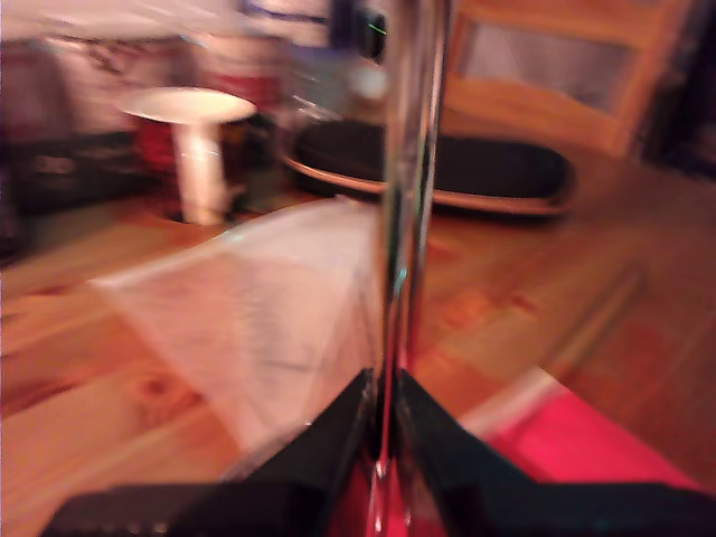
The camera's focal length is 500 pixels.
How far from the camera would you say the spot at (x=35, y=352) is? 9.9 inches.
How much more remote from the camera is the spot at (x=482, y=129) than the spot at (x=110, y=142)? 11.4 inches.
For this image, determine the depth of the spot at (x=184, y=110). 15.4 inches.
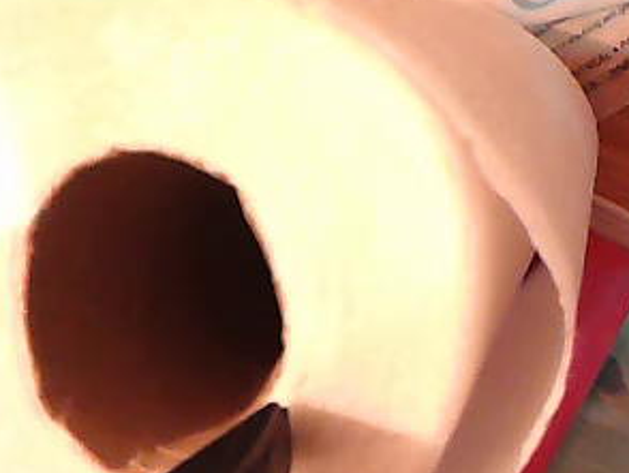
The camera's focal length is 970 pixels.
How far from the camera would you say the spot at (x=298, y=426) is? 5.3 inches.
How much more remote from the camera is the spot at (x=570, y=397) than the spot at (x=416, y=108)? 8.3 inches.
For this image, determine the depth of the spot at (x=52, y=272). 5.8 inches.
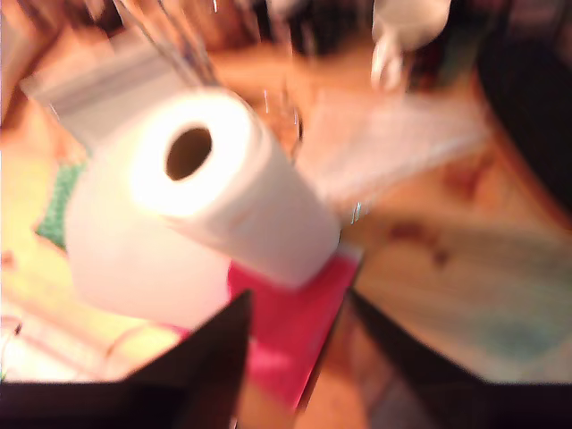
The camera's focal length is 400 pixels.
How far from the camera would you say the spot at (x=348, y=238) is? 17.1 inches.
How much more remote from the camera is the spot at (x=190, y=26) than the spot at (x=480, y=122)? 6.3 inches.
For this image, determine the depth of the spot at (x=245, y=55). 23.8 inches.
